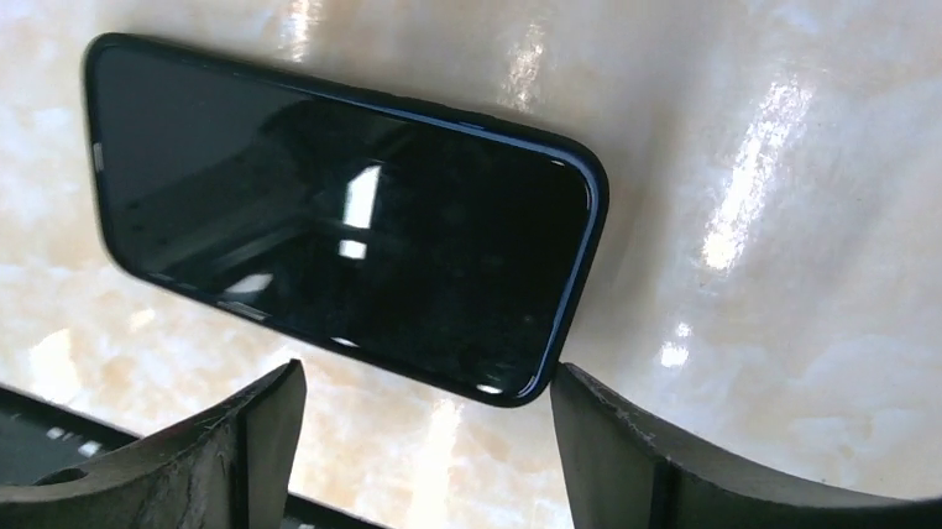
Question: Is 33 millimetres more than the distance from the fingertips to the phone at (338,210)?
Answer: no

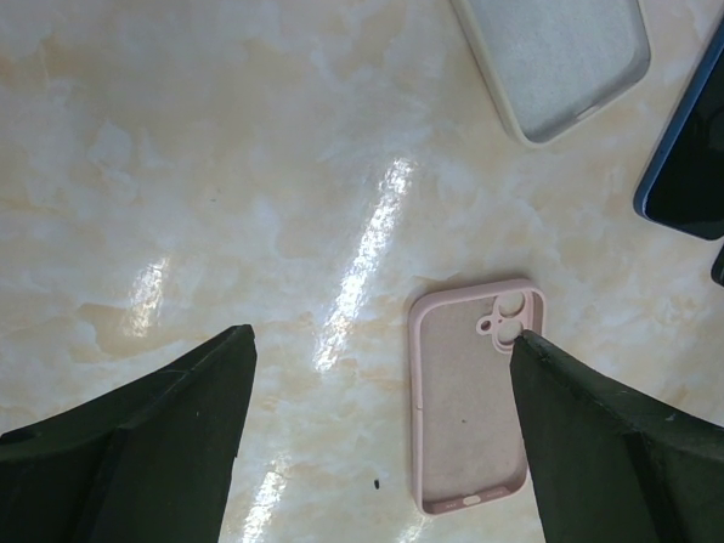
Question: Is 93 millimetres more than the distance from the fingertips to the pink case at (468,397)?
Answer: no

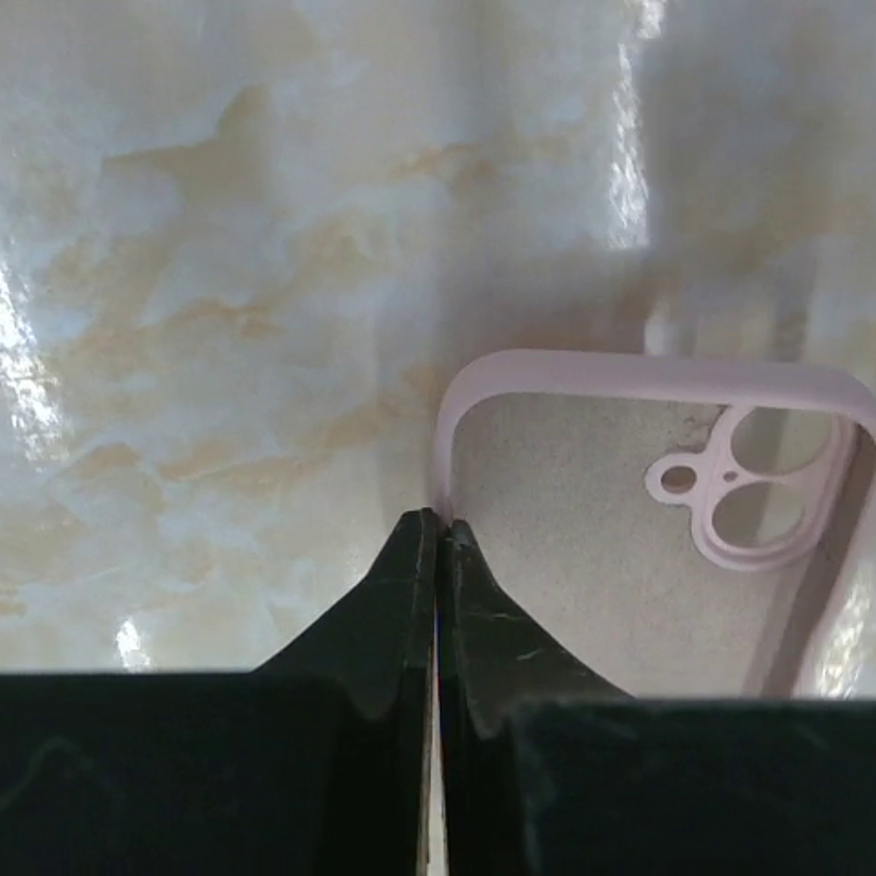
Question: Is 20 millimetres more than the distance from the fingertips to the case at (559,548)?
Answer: no

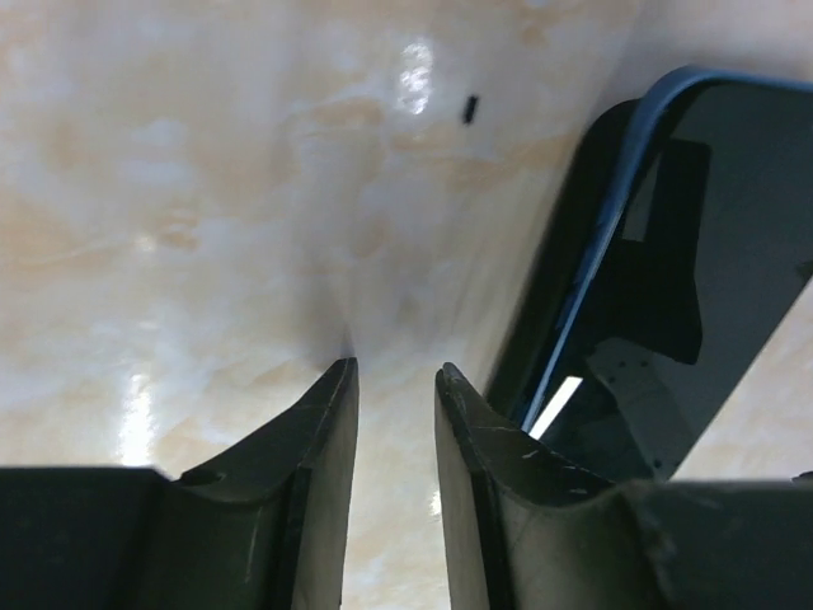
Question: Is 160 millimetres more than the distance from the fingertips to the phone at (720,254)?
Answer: yes

